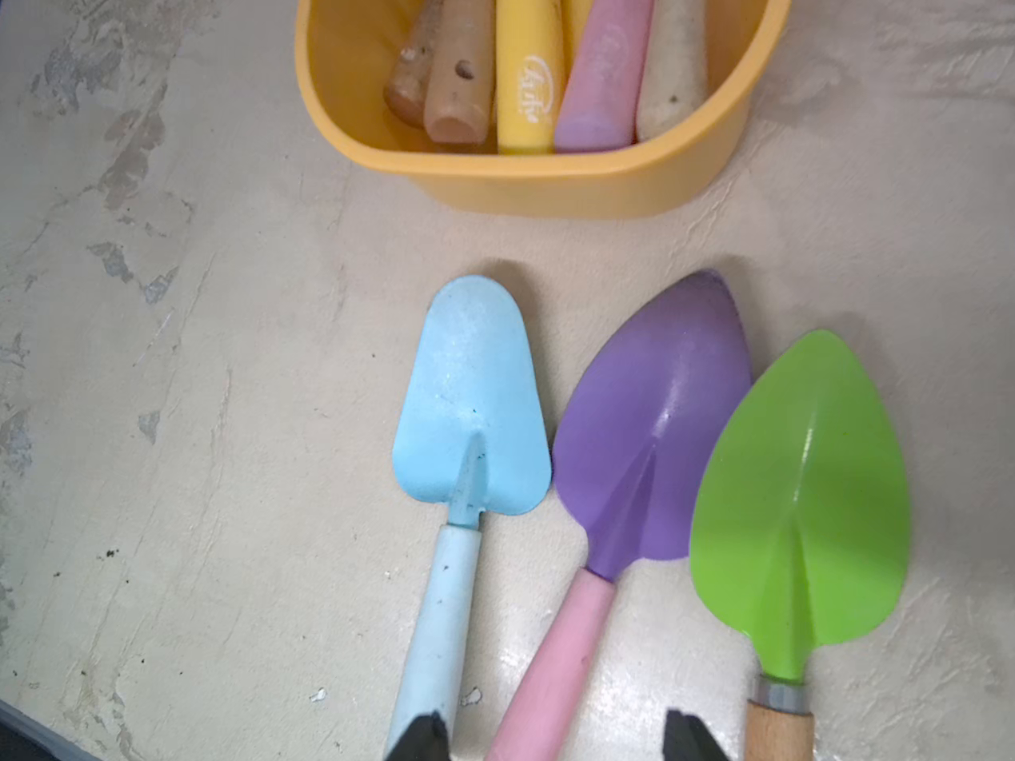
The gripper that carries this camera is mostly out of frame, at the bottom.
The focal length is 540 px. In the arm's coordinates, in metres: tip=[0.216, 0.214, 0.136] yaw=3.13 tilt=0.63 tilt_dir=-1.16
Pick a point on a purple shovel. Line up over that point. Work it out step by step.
Purple shovel: pixel (665, 380)
Going straight down, the gripper lands at: (645, 612)
Gap right in the image ≈ 0.011 m
Gap up in the image ≈ 0.085 m
Image right, in the arm's axes = (cos(yaw), sin(yaw)) = (cos(3.13), sin(3.13)) = (-1.000, 0.012)
Image up, in the arm's axes = (-sin(yaw), cos(yaw)) = (-0.012, -1.000)
Move = gap right * image right + gap up * image up = 0.011 * (-1.000, 0.012) + 0.085 * (-0.012, -1.000) = (-0.012, -0.085) m
New position = tip + move = (0.216, 0.214) + (-0.012, -0.085) = (0.204, 0.129) m
Length of the move = sqrt((-0.012)^2 + (-0.085)^2) = 0.086 m
Already lined up (within 0.02 m)? 0.086 >= 0.02, so no
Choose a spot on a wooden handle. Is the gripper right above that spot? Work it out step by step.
Wooden handle: pixel (457, 114)
Going straight down, the gripper lands at: (645, 612)
Gap right in the image ≈ -0.057 m
Gap up in the image ≈ 0.169 m
Image right, in the arm's axes = (cos(yaw), sin(yaw)) = (cos(3.13), sin(3.13)) = (-1.000, 0.012)
Image up, in the arm's axes = (-sin(yaw), cos(yaw)) = (-0.012, -1.000)
Move = gap right * image right + gap up * image up = -0.057 * (-1.000, 0.012) + 0.169 * (-0.012, -1.000) = (0.055, -0.170) m
New position = tip + move = (0.216, 0.214) + (0.055, -0.170) = (0.271, 0.044) m
Length of the move = sqrt(0.055^2 + (-0.170)^2) = 0.179 m
Lined up (within 0.02 m)? 0.179 >= 0.02, so no
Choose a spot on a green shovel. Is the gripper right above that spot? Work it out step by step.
Green shovel: pixel (798, 534)
Going straight down, the gripper lands at: (645, 612)
Gap right in the image ≈ 0.058 m
Gap up in the image ≈ 0.031 m
Image right, in the arm's axes = (cos(yaw), sin(yaw)) = (cos(3.13), sin(3.13)) = (-1.000, 0.012)
Image up, in the arm's axes = (-sin(yaw), cos(yaw)) = (-0.012, -1.000)
Move = gap right * image right + gap up * image up = 0.058 * (-1.000, 0.012) + 0.031 * (-0.012, -1.000) = (-0.058, -0.030) m
New position = tip + move = (0.216, 0.214) + (-0.058, -0.030) = (0.158, 0.184) m
Length of the move = sqrt((-0.058)^2 + (-0.030)^2) = 0.065 m
Lined up (within 0.02 m)? 0.065 >= 0.02, so no
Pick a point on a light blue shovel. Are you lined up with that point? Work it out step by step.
Light blue shovel: pixel (468, 454)
Going straight down, the gripper lands at: (645, 612)
Gap right in the image ≈ -0.076 m
Gap up in the image ≈ 0.060 m
Image right, in the arm's axes = (cos(yaw), sin(yaw)) = (cos(3.13), sin(3.13)) = (-1.000, 0.012)
Image up, in the arm's axes = (-sin(yaw), cos(yaw)) = (-0.012, -1.000)
Move = gap right * image right + gap up * image up = -0.076 * (-1.000, 0.012) + 0.060 * (-0.012, -1.000) = (0.075, -0.061) m
New position = tip + move = (0.216, 0.214) + (0.075, -0.061) = (0.291, 0.153) m
Length of the move = sqrt(0.075^2 + (-0.061)^2) = 0.097 m
Lined up (within 0.02 m)? 0.097 >= 0.02, so no
